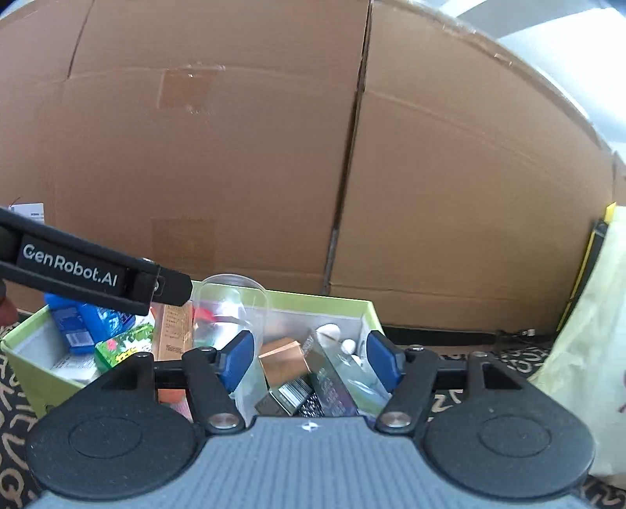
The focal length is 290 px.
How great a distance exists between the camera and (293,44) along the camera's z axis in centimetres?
24.1

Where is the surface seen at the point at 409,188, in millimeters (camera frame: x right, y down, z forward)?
(115, -88, 310)

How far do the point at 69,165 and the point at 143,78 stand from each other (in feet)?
0.428

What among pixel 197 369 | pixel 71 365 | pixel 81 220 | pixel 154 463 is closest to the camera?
pixel 154 463

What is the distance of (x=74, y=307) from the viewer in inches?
6.44

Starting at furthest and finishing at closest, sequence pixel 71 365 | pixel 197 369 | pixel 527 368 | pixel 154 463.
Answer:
pixel 527 368
pixel 71 365
pixel 197 369
pixel 154 463

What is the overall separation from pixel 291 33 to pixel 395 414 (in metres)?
0.332

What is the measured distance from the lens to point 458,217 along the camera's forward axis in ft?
1.083

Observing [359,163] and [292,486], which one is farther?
[359,163]

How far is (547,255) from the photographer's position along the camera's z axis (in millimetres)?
376

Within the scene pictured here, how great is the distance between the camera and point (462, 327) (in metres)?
0.391

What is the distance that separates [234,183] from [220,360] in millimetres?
230

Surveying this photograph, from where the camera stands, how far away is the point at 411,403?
0.063 metres

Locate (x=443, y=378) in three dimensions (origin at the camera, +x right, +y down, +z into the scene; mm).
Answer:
(43, 35, 80)

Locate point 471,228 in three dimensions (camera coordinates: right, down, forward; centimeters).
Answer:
(21.4, -4.9, 33.8)

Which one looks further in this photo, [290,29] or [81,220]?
[81,220]

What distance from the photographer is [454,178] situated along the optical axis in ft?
1.026

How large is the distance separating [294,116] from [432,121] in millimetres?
159

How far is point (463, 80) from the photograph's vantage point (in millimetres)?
274

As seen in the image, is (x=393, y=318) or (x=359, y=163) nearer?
(x=359, y=163)

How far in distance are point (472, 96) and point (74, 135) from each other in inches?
18.95

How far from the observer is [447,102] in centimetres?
28.2

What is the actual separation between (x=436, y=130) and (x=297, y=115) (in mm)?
161
